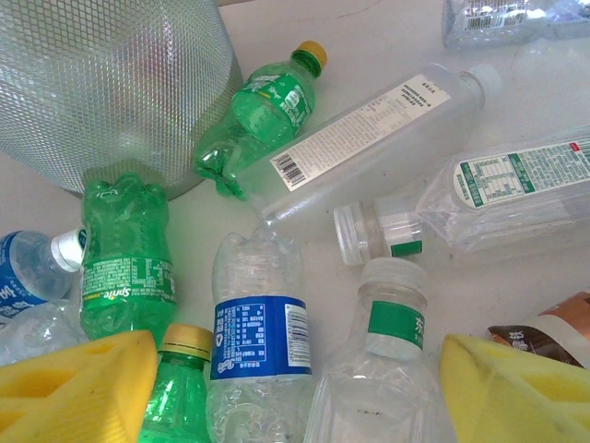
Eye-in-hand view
If the robot picked up the blue-label bottle near (258, 341), it would carry it to the brown wrapper near (544, 337) by moving it to the right in the frame.
Relative to the gripper's fingertips, the more distant of the yellow-capped green bottle near (180, 388) and the bin near (111, 83) is the bin.
The way the bin near (111, 83) must go, vertically in the frame, to land at the blue-label bottle near (258, 341) is down.
The brown wrapper near (544, 337) is the target; the vertical direction the bin near (111, 83) needs to travel in the image is down.
